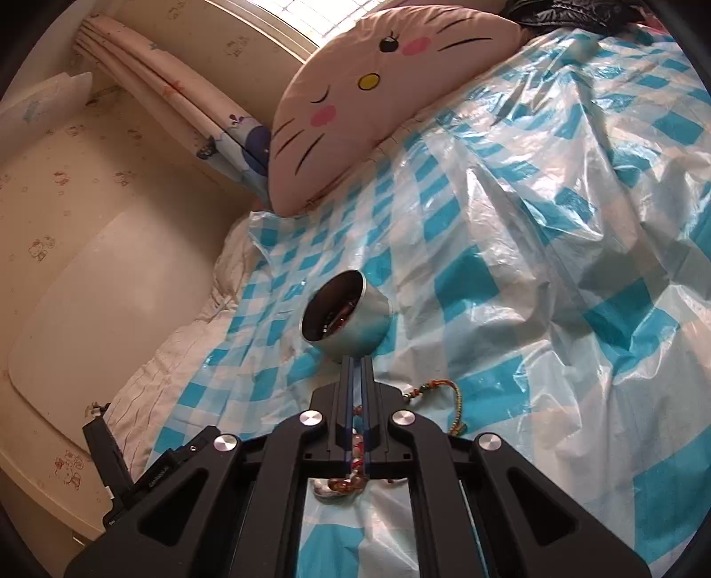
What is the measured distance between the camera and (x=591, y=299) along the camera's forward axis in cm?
12.0

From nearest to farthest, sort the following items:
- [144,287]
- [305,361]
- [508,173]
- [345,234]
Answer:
[508,173]
[305,361]
[345,234]
[144,287]

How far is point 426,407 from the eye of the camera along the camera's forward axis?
18.5cm

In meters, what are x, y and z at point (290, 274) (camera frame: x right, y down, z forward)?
(-0.164, -0.061, 0.661)

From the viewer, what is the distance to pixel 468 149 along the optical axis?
0.330 metres

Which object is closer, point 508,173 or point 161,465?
point 161,465

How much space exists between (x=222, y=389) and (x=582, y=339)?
0.529m

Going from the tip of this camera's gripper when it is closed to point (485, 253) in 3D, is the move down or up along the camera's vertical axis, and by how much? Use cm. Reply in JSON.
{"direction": "up", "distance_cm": 7.5}

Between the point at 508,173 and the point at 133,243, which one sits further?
the point at 133,243

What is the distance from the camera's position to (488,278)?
201 mm

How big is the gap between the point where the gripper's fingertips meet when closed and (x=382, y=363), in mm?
122

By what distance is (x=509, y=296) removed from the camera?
0.594ft

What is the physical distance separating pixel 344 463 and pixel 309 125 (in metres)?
0.956

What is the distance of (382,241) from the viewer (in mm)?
391

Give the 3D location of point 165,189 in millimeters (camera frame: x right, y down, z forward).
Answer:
(-896, -510, 970)

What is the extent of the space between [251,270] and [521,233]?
75.3 centimetres

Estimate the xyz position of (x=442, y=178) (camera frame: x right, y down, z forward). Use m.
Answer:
(0.130, -0.182, 0.375)

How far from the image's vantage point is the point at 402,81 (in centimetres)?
61.0

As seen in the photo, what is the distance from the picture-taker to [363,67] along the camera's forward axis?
0.622 meters

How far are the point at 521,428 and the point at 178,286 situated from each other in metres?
1.084

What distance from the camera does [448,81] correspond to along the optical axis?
0.569 m

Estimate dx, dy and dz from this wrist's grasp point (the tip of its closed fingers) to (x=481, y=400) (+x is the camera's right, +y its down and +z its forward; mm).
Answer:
(79, 29, 26)

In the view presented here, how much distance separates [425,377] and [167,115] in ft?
4.303

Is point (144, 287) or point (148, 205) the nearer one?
point (144, 287)

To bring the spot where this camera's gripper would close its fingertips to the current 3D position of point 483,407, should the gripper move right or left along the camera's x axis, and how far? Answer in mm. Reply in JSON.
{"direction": "right", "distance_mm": 76}

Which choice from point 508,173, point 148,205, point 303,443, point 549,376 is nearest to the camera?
point 303,443

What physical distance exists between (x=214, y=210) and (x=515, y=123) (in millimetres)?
1273
